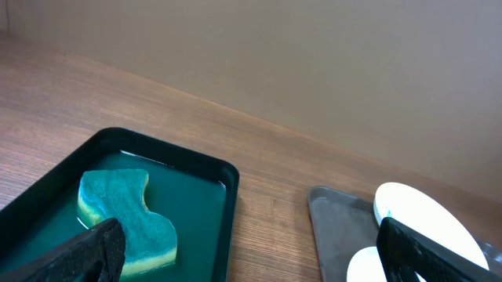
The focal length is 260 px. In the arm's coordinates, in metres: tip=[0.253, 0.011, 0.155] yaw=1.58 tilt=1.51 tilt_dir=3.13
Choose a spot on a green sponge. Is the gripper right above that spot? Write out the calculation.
Green sponge: at (112, 188)
Where the gripper would land: below the image
Error right in the image: about -0.101 m
Error up in the image: about 0.132 m
Image right, in the arm's axes = (cos(yaw), sin(yaw)) = (cos(1.58), sin(1.58)) = (-0.009, 1.000)
Image up, in the arm's axes = (-sin(yaw), cos(yaw)) = (-1.000, -0.009)
Move = error right * image right + error up * image up = -0.101 * (-0.009, 1.000) + 0.132 * (-1.000, -0.009) = (-0.131, -0.102) m
New position = tip + move = (0.253, 0.011) + (-0.131, -0.102) = (0.122, -0.091) m
Distance to move = sqrt((-0.131)^2 + (-0.102)^2) = 0.166 m
Lined up (within 0.02 m)? 0.166 >= 0.02, so no
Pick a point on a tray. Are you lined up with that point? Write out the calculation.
Tray: at (190, 192)
Where the gripper would land: below the image
Error right in the image: about -0.024 m
Error up in the image: about 0.188 m
Image right, in the arm's axes = (cos(yaw), sin(yaw)) = (cos(1.58), sin(1.58)) = (-0.009, 1.000)
Image up, in the arm's axes = (-sin(yaw), cos(yaw)) = (-1.000, -0.009)
Move = error right * image right + error up * image up = -0.024 * (-0.009, 1.000) + 0.188 * (-1.000, -0.009) = (-0.188, -0.026) m
New position = tip + move = (0.253, 0.011) + (-0.188, -0.026) = (0.065, -0.015) m
Distance to move = sqrt((-0.188)^2 + (-0.026)^2) = 0.190 m
Lined up (within 0.02 m)? 0.190 >= 0.02, so no
